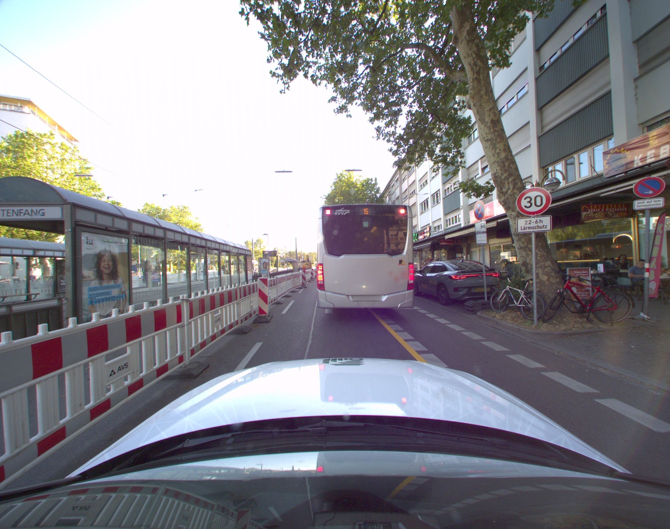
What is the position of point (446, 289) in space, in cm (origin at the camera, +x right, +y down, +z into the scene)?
(378, 94, 887)

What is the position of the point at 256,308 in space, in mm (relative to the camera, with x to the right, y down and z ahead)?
(-2352, 1260, 7077)

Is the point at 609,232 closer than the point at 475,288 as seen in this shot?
No

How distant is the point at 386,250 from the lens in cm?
641

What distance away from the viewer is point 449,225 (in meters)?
22.2

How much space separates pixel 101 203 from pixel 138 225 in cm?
84

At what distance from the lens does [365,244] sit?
6.45m

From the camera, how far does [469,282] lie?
27.0 feet

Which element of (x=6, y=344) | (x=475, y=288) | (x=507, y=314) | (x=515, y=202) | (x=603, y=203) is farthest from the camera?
(x=603, y=203)

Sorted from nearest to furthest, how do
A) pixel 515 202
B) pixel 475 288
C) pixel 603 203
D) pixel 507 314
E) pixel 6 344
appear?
pixel 6 344
pixel 515 202
pixel 507 314
pixel 475 288
pixel 603 203

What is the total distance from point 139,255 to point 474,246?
20.3m

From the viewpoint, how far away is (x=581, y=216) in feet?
27.6

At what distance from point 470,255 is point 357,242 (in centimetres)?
1609

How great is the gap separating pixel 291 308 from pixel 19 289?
14924 millimetres

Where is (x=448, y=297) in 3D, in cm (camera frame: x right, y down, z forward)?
(381, 121, 875)

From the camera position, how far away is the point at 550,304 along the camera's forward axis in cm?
559

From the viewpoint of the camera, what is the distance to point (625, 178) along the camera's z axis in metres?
6.91

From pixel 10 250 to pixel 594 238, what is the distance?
30.7 meters

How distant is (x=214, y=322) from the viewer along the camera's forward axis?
4.56m

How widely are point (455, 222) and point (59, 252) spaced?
25.5 m

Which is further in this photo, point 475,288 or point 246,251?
point 246,251

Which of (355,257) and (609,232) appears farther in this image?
(609,232)

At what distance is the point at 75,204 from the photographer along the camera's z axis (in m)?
4.71
